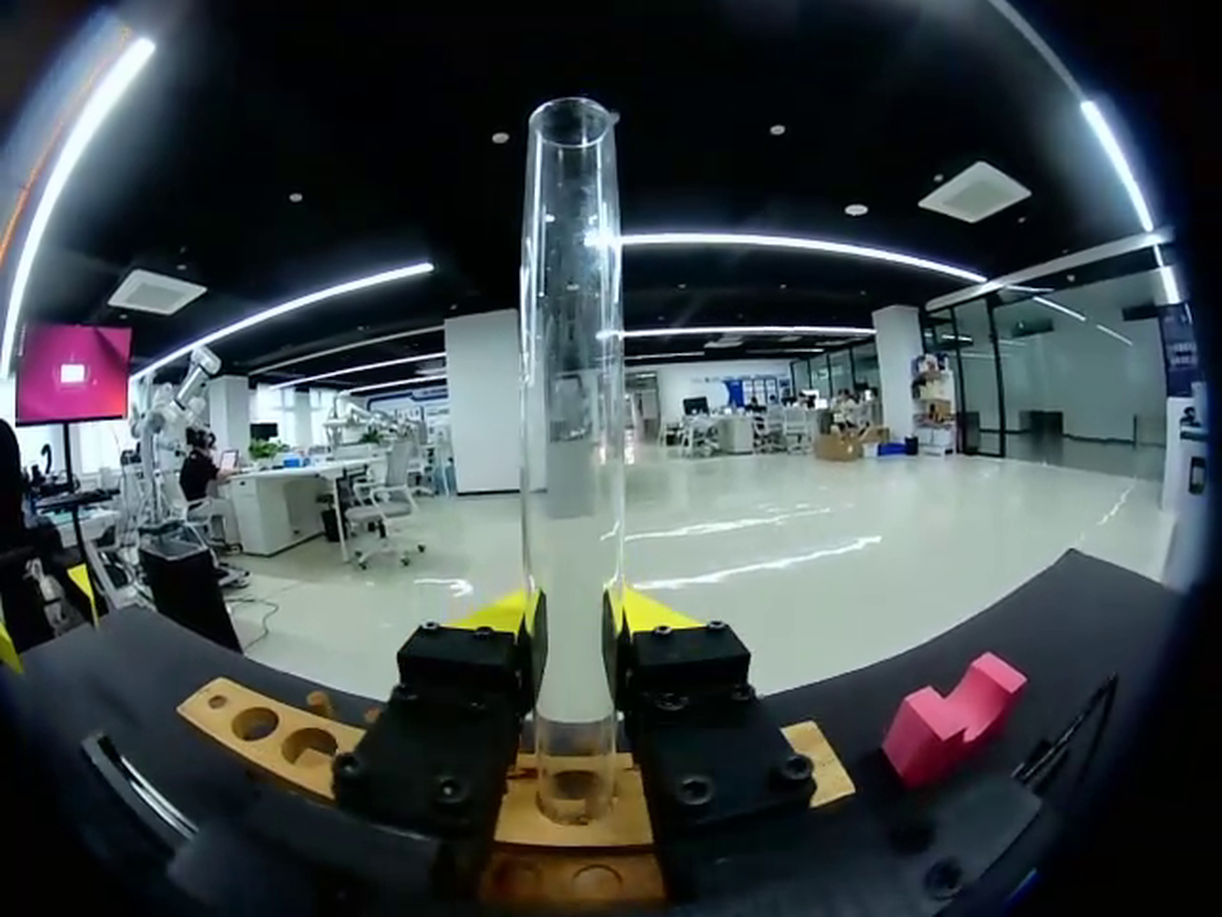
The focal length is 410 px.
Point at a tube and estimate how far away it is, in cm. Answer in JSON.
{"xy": [569, 220], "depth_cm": 8.1}
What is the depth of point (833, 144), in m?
2.012
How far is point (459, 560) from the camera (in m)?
2.677
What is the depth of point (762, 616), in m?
1.680
